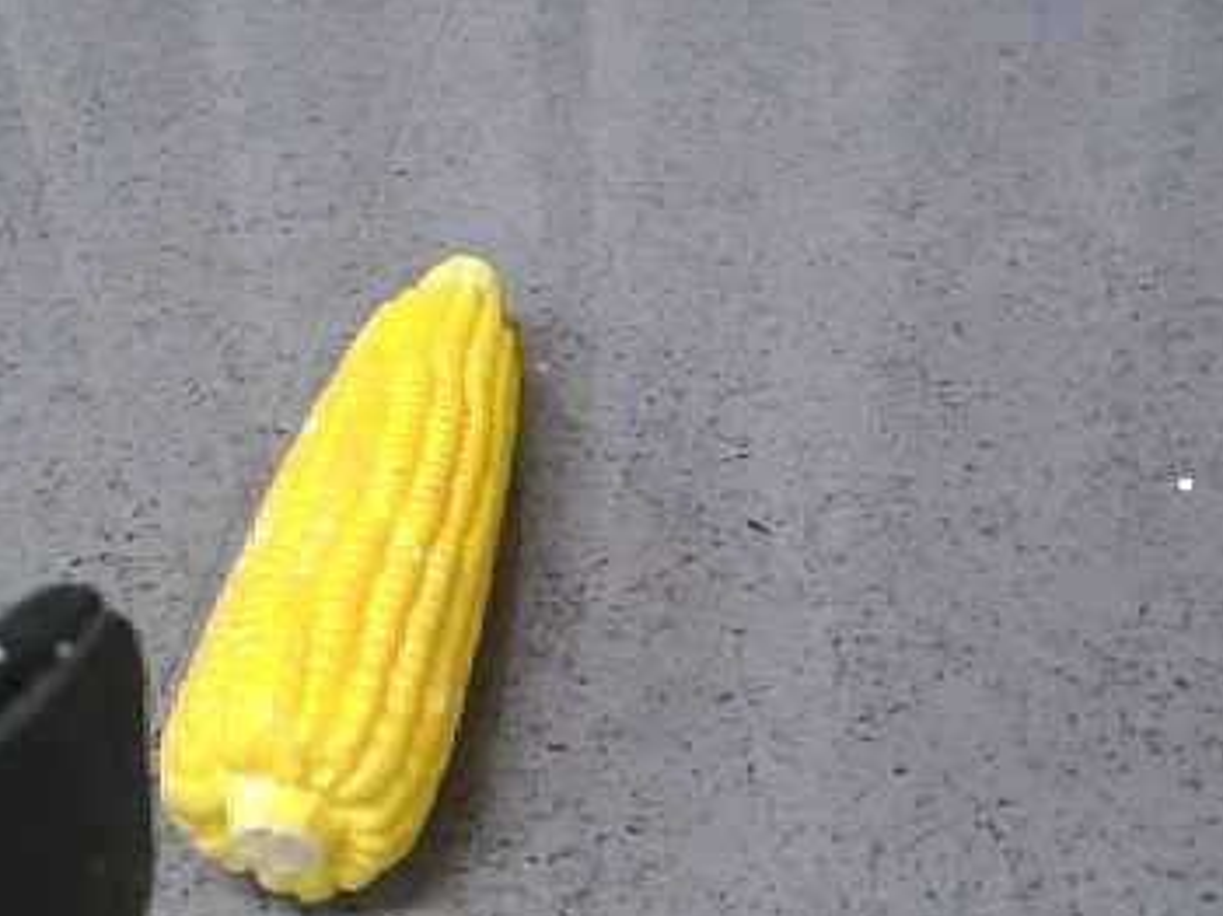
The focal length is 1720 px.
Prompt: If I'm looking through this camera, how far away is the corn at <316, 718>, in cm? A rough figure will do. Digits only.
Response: 30

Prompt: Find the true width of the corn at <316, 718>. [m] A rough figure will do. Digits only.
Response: 0.05

